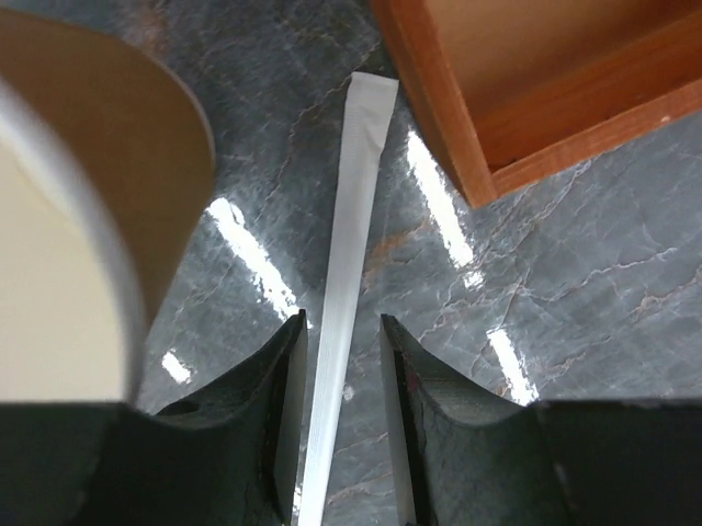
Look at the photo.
Along the camera's viewing axis, the spot at pixel (567, 43) is 12.2 cm out.
The spot at pixel (429, 33) sits 8.0 cm from the camera.
The estimated depth of the spot at pixel (500, 300) from the camera is 16.7 cm.
The depth of the spot at pixel (294, 50) is 12.6 cm.
